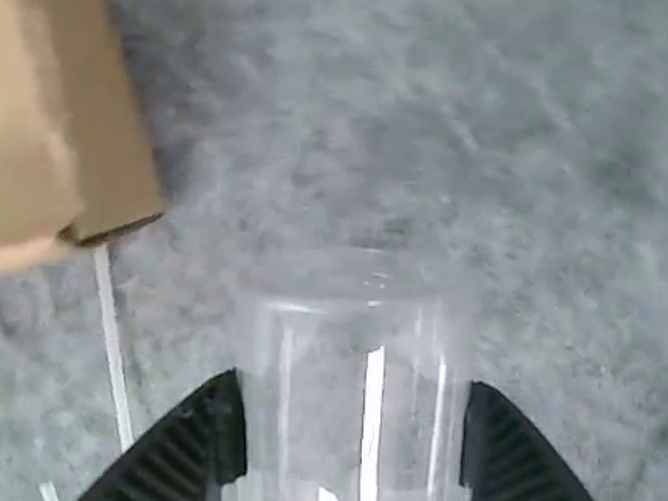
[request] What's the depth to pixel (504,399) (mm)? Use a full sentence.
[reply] From where the picture was taken, pixel (504,399) is about 126 millimeters away.
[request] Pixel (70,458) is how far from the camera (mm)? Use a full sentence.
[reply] In this image, the depth of pixel (70,458) is roughly 187 millimeters.
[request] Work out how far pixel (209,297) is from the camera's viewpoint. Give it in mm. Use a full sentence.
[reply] Pixel (209,297) has a depth from the camera of 180 millimeters.
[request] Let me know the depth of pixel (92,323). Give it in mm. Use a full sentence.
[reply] The distance from the camera to pixel (92,323) comes out to 184 millimeters.
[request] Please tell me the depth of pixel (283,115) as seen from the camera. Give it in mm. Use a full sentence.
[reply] From where the picture was taken, pixel (283,115) is about 174 millimeters away.
